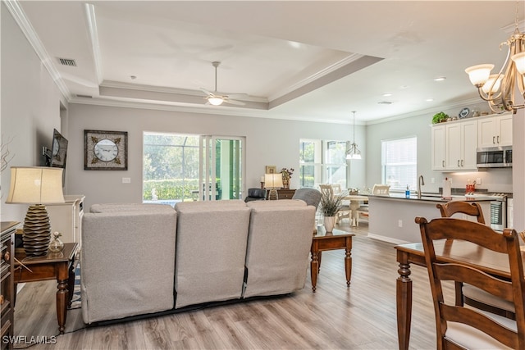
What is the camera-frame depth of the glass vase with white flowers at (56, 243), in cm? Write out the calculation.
Edge pixels: (56, 231), (56, 252)
Actual size across the line of sight ≈ 16.6 cm
Apparent size = 252 − 231 = 21 px
Focal length ≈ 330 px
Depth = focal length × actual size ÷ apparent size = 330 × 16.6 ÷ 21 = 260.9 cm
